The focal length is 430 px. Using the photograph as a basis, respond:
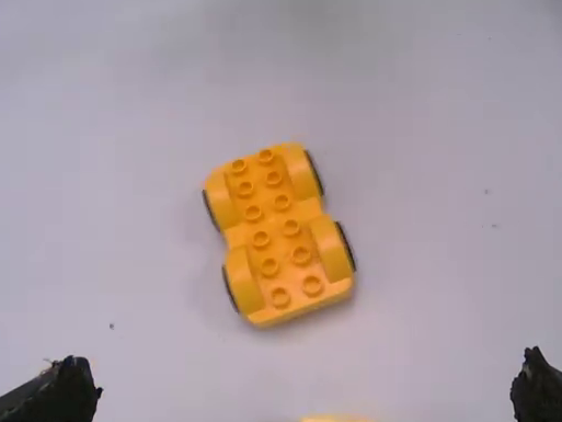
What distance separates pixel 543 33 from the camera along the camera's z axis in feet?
0.89

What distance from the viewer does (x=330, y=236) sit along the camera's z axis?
194 millimetres

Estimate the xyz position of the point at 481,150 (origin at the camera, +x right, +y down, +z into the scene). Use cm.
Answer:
(11.3, -3.4, 23.7)

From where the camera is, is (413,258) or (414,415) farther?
(413,258)

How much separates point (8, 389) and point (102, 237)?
93mm

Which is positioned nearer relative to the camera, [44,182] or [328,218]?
[328,218]

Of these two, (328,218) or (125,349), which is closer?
(328,218)

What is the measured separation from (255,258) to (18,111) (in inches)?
9.91

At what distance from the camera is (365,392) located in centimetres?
18.7

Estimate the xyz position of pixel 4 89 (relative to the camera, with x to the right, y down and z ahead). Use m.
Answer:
(-0.223, -0.098, 0.357)

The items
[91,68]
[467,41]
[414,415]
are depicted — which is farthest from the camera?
[91,68]

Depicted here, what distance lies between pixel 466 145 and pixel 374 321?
4.56 inches

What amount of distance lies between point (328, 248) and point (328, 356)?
52 mm

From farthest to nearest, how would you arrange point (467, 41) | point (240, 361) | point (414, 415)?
point (467, 41) → point (240, 361) → point (414, 415)

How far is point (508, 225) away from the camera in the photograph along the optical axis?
21.2 cm

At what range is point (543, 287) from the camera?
0.633 feet

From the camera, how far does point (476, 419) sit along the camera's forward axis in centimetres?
17.3

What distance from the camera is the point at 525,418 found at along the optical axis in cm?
8.7

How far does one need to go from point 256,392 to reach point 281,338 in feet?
0.09

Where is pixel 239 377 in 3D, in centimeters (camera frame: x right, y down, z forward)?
(-2.0, 8.0, 20.3)

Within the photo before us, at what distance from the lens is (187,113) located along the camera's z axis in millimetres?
300

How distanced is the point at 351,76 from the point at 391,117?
4.6 cm

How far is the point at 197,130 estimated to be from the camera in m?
0.29
